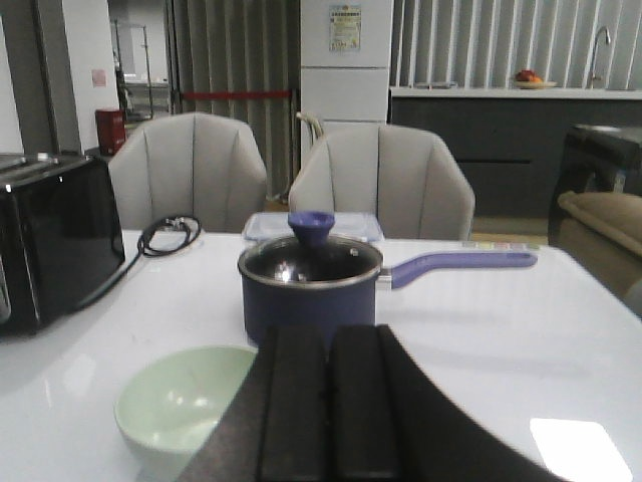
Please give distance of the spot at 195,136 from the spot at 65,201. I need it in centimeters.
106

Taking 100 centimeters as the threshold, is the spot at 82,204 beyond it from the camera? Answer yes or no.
no

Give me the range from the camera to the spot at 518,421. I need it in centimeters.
45

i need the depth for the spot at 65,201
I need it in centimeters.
63

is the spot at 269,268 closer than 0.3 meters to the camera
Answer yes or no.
no

